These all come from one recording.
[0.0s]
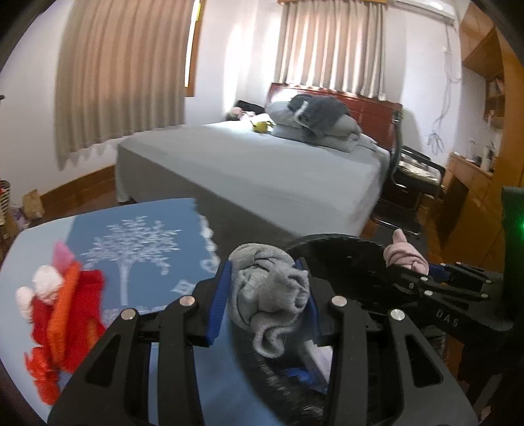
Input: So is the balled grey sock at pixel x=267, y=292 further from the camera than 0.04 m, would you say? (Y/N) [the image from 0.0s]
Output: Y
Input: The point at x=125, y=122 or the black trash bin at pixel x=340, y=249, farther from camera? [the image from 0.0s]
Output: the point at x=125, y=122
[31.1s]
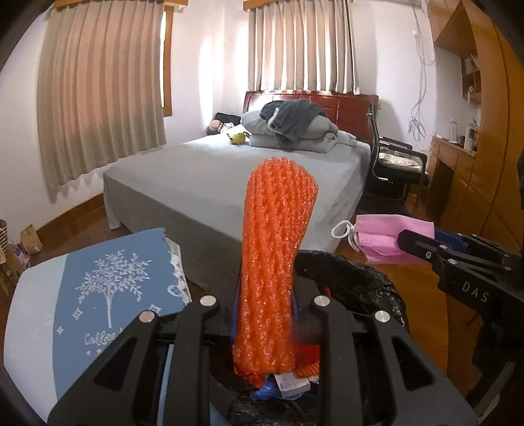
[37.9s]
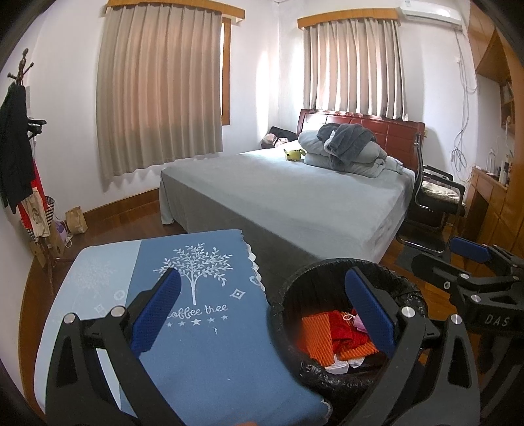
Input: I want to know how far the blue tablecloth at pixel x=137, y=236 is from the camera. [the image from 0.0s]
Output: roughly 0.33 m
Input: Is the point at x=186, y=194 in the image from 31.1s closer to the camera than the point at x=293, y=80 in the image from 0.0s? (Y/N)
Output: Y
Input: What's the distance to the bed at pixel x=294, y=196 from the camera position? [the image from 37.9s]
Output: roughly 1.02 m
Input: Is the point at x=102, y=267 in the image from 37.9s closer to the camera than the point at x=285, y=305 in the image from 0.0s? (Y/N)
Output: N
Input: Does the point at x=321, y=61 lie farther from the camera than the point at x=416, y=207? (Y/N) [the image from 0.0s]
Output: Y
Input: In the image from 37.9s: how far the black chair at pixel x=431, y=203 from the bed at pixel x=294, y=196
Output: roughly 1.18 m
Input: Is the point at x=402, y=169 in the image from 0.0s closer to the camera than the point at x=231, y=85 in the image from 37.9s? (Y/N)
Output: Y
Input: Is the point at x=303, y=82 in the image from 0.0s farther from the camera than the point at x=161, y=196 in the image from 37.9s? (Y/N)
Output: Y
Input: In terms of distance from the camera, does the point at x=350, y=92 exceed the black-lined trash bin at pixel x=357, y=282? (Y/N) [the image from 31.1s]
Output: Y
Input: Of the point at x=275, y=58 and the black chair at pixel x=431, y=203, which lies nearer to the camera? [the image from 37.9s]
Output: the black chair at pixel x=431, y=203
